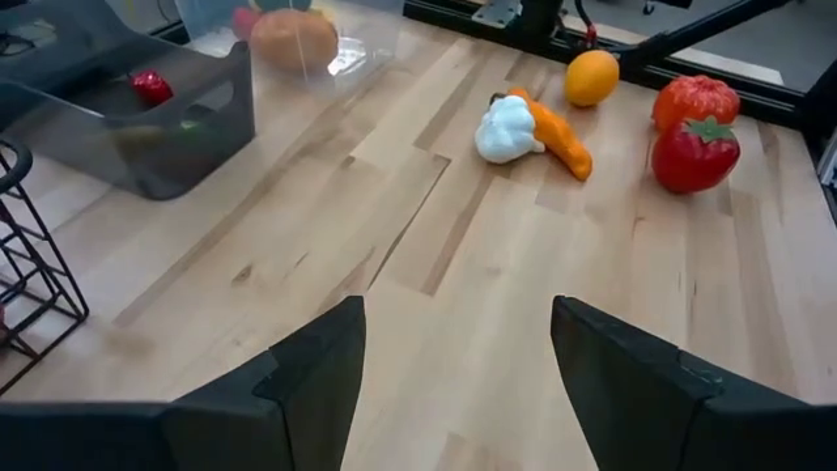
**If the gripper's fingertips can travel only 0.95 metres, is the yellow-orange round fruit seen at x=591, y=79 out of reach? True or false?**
False.

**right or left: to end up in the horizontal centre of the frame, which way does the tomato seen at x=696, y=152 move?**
left

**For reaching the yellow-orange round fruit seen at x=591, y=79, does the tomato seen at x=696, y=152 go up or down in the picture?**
up

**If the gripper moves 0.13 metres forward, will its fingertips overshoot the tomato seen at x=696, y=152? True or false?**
False.

